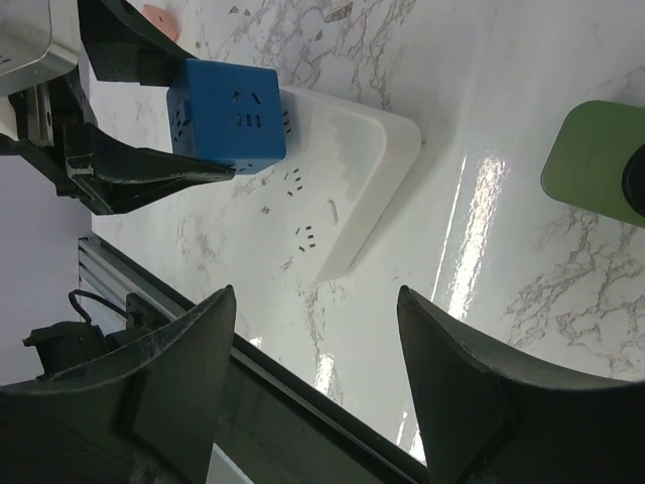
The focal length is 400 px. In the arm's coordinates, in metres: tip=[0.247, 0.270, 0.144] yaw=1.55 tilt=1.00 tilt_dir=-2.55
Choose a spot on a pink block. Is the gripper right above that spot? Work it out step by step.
Pink block: at (157, 15)
Spot straight below the gripper: (456, 258)
Error right in the picture ≈ -0.315 m
Error up in the picture ≈ 0.232 m
Picture right, in the arm's axes = (cos(yaw), sin(yaw)) = (cos(1.55), sin(1.55)) = (0.021, 1.000)
Picture up, in the arm's axes = (-sin(yaw), cos(yaw)) = (-1.000, 0.021)
Move = error right · picture right + error up · picture up = -0.315 · (0.021, 1.000) + 0.232 · (-1.000, 0.021) = (-0.239, -0.310) m
New position = tip + move = (0.247, 0.270) + (-0.239, -0.310) = (0.008, -0.040) m
Length of the move = √((-0.239)² + (-0.310)²) = 0.391 m
Lined up (within 0.02 m)? 0.391 ≥ 0.02, so no
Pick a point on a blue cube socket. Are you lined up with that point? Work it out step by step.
Blue cube socket: at (225, 108)
Spot straight below the gripper: (456, 258)
Error right in the picture ≈ -0.104 m
Error up in the picture ≈ 0.092 m
Picture right, in the arm's axes = (cos(yaw), sin(yaw)) = (cos(1.55), sin(1.55)) = (0.021, 1.000)
Picture up, in the arm's axes = (-sin(yaw), cos(yaw)) = (-1.000, 0.021)
Move = error right · picture right + error up · picture up = -0.104 · (0.021, 1.000) + 0.092 · (-1.000, 0.021) = (-0.094, -0.102) m
New position = tip + move = (0.247, 0.270) + (-0.094, -0.102) = (0.153, 0.168) m
Length of the move = √((-0.094)² + (-0.102)²) = 0.139 m
Lined up (within 0.02 m)? 0.139 ≥ 0.02, so no
